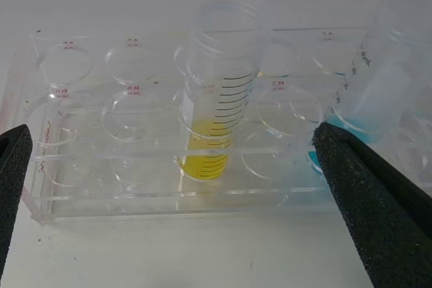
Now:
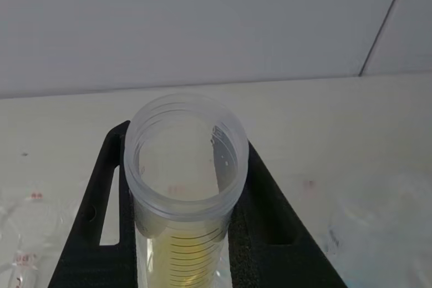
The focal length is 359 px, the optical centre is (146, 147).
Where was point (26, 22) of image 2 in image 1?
out of view
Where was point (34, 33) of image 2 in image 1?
out of view
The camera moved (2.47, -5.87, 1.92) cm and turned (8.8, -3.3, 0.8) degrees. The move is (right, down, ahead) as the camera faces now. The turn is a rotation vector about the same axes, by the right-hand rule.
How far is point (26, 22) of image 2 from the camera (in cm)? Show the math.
Match in image 1: out of view, so can't triangulate
Depth ≈ 31.5 cm
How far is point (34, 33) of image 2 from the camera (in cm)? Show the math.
Match in image 1: out of view, so can't triangulate
Depth ≈ 32.3 cm
